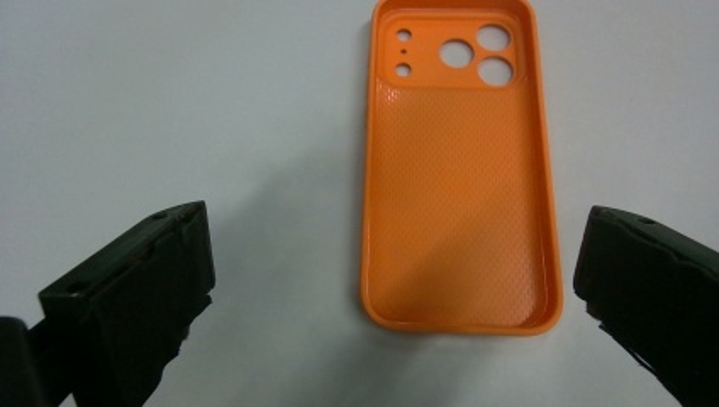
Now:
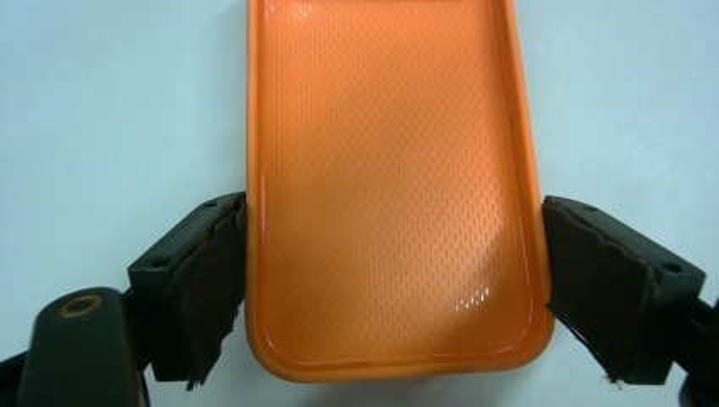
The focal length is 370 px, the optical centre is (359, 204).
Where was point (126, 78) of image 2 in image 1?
[202, 73]
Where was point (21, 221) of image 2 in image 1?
[119, 189]
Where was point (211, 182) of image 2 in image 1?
[280, 159]
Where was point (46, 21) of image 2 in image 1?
[131, 24]
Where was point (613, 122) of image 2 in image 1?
[610, 117]
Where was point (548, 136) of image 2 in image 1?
[558, 127]
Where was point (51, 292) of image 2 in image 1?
hidden
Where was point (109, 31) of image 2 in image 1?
[185, 33]
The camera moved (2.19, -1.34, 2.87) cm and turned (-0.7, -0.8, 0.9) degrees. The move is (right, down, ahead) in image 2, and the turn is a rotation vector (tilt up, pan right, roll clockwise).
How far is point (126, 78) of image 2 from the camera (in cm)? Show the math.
Same point in image 1: (202, 73)
Lens distortion: small
With the camera's turn undone = (202, 73) rotated by (0.7, 0.8, -0.9) degrees = (205, 71)
Disparity in x = 205 - 126 = 79 px
Pixels from centre = 205 - 359 = -154 px
Depth = (focal length * move right - pixels from centre * move ahead) / disparity = (370 * 2.19 - (-154) * 2.87) / 79 = (810.3 - (-441.98)) / 79 = 1252.28 / 79 = 15.9 cm
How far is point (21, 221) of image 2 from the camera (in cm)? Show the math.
Same point in image 1: (119, 189)
Lens distortion: small
With the camera's turn undone = (119, 189) rotated by (0.7, 0.8, -0.9) degrees = (126, 188)
Disparity in x = 126 - 21 = 105 px
Pixels from centre = 126 - 359 = -233 px
Depth = (focal length * move right - pixels from centre * move ahead) / disparity = (370 * 2.19 - (-233) * 2.87) / 105 = (810.3 - (-668.71)) / 105 = 1479.01 / 105 = 14.1 cm
